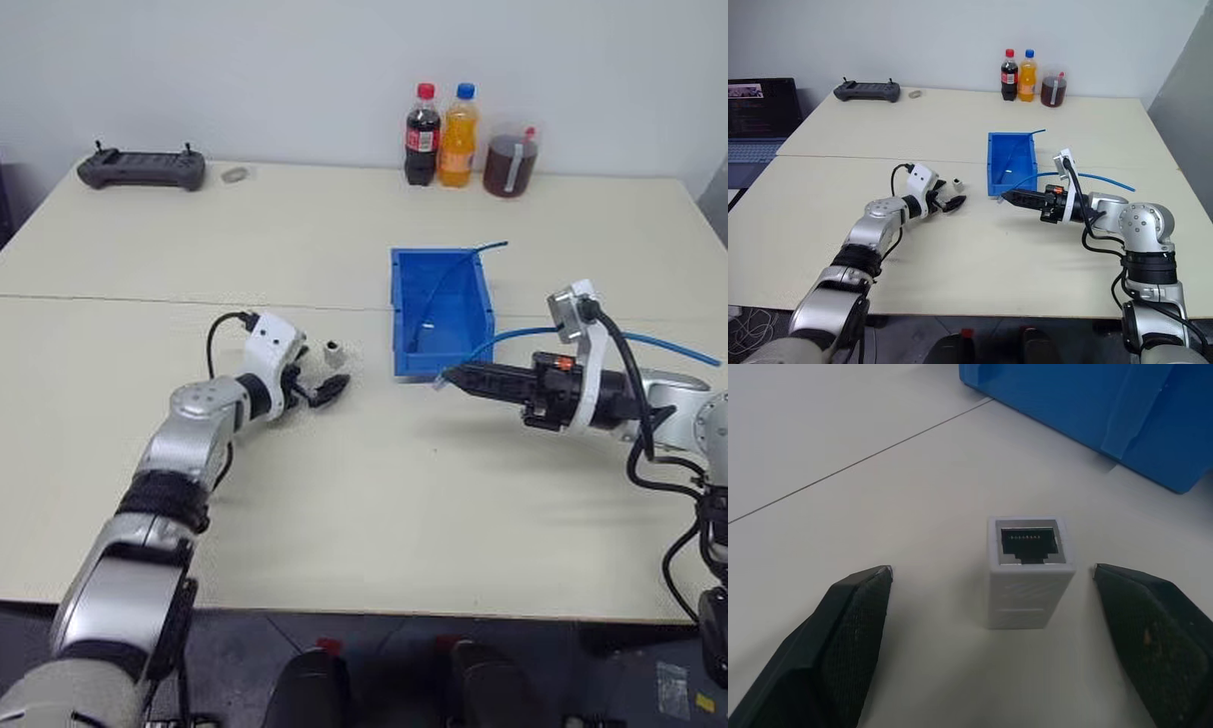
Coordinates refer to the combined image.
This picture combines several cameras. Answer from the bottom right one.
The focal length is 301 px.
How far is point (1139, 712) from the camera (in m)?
0.08
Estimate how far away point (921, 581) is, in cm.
10.3
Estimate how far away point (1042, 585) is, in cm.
7.7
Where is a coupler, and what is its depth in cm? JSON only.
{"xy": [1029, 570], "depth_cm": 7.3}
